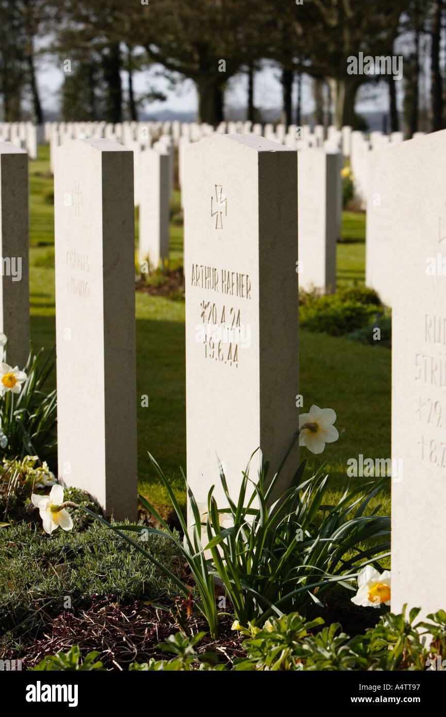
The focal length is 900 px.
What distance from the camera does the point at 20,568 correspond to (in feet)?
12.4

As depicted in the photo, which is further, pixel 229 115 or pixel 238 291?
pixel 229 115

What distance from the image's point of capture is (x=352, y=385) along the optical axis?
7.22 metres

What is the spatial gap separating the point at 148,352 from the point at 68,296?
11.7 ft

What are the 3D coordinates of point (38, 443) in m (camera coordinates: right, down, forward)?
(-1.09, 0.50, 5.34)

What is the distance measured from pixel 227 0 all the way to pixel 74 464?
27.5m

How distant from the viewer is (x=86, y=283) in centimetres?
459

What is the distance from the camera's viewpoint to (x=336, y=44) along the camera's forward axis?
97.3 feet

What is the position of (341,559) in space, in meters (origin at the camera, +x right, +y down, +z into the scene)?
(0.46, 0.79, 3.53)

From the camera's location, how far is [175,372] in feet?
25.3

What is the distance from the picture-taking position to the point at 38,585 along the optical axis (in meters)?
3.63

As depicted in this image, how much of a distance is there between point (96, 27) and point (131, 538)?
32.5 metres

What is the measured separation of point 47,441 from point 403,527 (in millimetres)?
2956

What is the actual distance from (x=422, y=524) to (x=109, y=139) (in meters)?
2.69

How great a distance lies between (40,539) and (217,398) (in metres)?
1.08

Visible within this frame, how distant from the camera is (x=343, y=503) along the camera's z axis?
327 cm

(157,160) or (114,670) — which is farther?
(157,160)

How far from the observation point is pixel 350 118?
30.3 meters

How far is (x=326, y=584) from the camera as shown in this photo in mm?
3162

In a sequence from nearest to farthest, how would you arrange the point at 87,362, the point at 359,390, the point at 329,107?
the point at 87,362 < the point at 359,390 < the point at 329,107

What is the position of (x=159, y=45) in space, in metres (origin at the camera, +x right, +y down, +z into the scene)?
(-2.32, -11.38, 32.81)

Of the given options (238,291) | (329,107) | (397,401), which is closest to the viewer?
(397,401)

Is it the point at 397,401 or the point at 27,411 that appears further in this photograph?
the point at 27,411
